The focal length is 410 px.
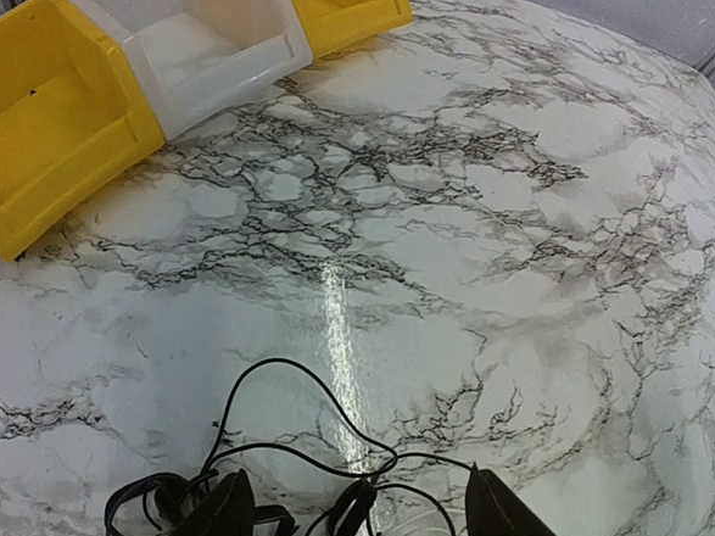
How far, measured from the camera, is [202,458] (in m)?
0.18

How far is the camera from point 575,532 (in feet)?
0.62

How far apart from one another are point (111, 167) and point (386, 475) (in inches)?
8.93

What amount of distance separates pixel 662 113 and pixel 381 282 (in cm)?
47.5

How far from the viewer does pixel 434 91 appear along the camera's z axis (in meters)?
0.32

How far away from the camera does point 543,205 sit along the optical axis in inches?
11.35

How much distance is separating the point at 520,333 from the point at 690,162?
0.38 meters

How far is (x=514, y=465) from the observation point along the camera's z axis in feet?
0.67

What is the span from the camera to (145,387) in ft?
0.62

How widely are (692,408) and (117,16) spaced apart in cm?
57.7

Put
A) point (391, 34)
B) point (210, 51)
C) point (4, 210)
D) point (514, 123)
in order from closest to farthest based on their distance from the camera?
point (4, 210) < point (210, 51) < point (514, 123) < point (391, 34)

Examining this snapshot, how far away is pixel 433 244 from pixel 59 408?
0.24m

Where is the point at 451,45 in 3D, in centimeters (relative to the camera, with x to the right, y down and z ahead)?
(9.2, -21.9, 35.8)

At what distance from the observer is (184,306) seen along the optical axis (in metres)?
0.21

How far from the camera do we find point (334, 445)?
0.20m

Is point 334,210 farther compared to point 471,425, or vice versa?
point 334,210

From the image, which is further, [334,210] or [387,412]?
[334,210]

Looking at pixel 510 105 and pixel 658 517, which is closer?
pixel 658 517

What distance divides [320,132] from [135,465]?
239 mm

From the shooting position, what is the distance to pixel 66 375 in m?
0.18

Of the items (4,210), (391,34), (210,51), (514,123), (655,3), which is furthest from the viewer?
(655,3)

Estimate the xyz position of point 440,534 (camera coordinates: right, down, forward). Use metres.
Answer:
(0.044, 0.140, 0.182)

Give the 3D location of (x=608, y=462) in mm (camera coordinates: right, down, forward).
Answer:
(164, 125, 212)
